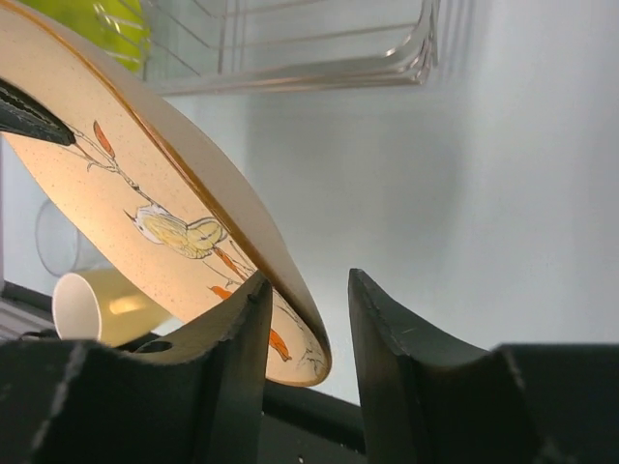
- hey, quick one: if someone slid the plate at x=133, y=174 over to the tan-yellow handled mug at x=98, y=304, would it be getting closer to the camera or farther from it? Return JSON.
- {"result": "farther"}
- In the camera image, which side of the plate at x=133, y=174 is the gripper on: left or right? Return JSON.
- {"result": "right"}
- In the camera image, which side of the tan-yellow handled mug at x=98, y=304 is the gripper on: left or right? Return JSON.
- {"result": "right"}
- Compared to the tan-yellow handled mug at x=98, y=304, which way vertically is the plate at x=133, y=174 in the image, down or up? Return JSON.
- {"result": "up"}
